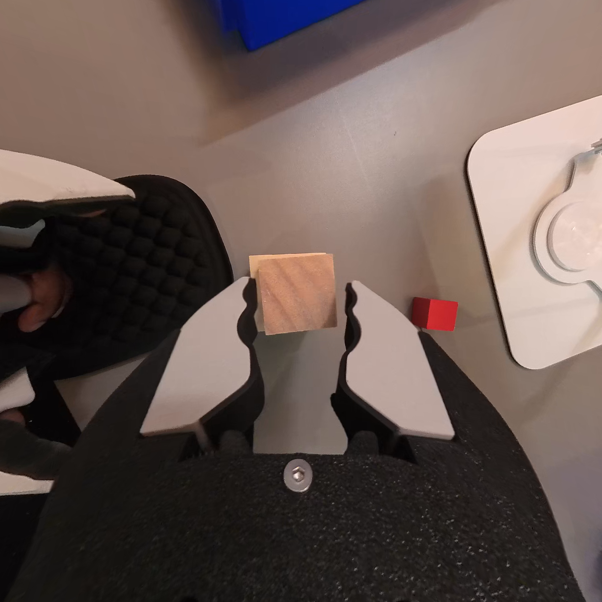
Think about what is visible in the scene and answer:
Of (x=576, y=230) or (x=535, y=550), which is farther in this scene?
(x=576, y=230)

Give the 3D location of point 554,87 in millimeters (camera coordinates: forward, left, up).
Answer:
(225, -226, 191)

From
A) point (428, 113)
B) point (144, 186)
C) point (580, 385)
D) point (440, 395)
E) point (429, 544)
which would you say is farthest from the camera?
point (580, 385)

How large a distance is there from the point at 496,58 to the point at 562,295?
22.1 centimetres

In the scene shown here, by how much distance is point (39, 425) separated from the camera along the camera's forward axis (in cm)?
20.0

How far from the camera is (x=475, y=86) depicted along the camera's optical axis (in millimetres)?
218

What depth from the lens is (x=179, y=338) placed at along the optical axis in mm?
87

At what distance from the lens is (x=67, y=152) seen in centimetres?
19.0

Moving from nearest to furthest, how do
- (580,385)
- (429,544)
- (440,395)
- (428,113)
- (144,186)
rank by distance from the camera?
(429,544) < (440,395) < (144,186) < (428,113) < (580,385)

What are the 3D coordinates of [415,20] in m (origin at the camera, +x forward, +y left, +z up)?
(0.207, -0.094, 0.230)

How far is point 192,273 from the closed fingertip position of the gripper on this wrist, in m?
0.095

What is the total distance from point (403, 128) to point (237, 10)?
5.64 inches

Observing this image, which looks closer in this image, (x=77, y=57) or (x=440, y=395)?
(x=440, y=395)

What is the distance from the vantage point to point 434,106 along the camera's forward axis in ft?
0.707

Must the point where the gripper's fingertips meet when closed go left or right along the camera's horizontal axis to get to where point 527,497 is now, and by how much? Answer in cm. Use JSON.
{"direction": "right", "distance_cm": 4.5}

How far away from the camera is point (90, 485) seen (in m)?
0.051

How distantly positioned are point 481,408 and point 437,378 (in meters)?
0.012

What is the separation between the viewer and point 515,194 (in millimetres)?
227

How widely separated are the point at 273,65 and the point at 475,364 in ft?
1.032

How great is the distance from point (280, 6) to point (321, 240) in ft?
0.511

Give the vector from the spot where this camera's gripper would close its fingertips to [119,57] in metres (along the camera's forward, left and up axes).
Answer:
(0.044, 0.134, 0.171)

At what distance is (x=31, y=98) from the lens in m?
0.184

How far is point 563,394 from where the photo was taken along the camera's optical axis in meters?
0.257

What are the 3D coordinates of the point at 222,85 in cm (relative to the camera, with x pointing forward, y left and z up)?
(19.7, 6.1, 16.8)

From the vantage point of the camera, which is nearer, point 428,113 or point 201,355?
point 201,355

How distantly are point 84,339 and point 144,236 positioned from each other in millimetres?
88

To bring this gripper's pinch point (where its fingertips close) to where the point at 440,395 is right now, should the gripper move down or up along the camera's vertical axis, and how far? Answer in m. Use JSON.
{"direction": "down", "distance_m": 0.035}
